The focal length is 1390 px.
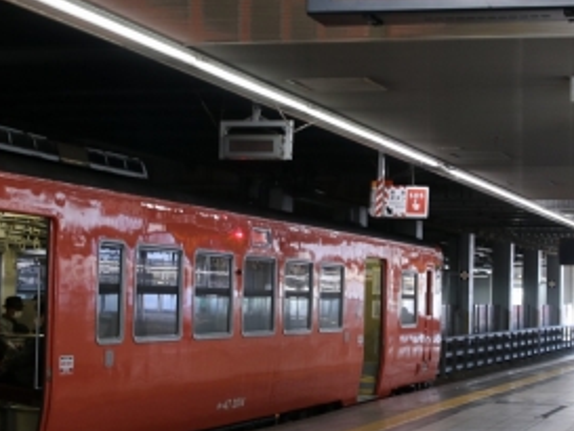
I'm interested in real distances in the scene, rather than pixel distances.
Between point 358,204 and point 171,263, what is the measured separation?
17.9 meters

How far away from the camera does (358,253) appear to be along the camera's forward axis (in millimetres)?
18416

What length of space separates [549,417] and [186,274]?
5755 mm

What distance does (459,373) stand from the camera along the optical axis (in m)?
29.0

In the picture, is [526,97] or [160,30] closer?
[160,30]

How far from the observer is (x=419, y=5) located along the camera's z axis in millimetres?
5356

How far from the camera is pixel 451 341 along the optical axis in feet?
92.1

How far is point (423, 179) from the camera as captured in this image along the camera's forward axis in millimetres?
25435

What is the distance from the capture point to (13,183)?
390 inches

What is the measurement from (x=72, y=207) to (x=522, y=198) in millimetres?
14520

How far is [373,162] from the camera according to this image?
22563mm

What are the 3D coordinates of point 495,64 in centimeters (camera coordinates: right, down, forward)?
(166, -121, 1103)

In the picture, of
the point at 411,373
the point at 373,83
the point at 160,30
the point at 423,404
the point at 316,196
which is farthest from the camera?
the point at 316,196

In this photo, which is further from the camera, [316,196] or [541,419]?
[316,196]

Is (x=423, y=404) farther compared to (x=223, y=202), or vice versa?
(x=423, y=404)

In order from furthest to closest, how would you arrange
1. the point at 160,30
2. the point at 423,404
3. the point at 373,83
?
the point at 423,404
the point at 373,83
the point at 160,30

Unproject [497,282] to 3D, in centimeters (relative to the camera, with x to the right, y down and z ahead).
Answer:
(662, 212, 4352)

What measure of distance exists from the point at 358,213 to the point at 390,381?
11.4m

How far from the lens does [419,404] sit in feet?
60.5

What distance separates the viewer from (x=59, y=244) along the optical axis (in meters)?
10.6

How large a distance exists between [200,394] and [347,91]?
314 cm

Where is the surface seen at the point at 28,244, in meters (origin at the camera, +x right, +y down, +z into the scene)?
(-2.16, 0.25, 11.77)

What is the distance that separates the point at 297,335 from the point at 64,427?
5.41 metres
